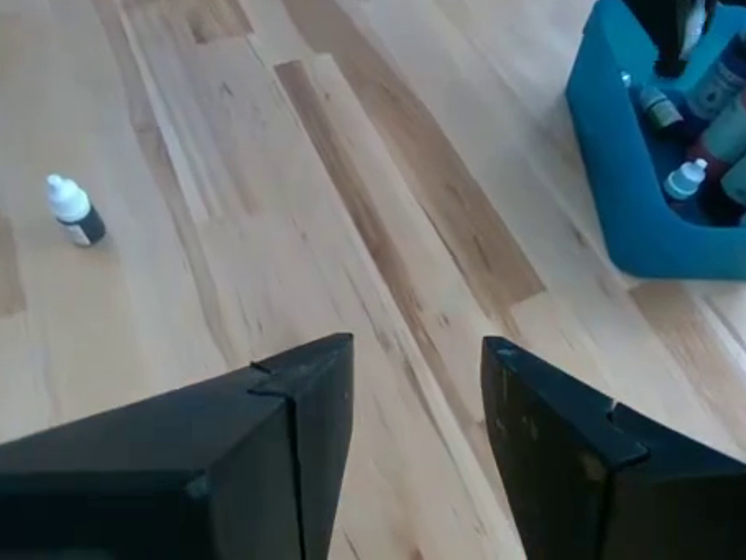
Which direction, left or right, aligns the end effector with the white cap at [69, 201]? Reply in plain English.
Measured against the claw, the white cap at [69, 201] lies left.
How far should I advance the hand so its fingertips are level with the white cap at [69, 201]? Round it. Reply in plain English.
Along the tool axis, the white cap at [69, 201] sits beyond the tool tip by 0.17 metres.
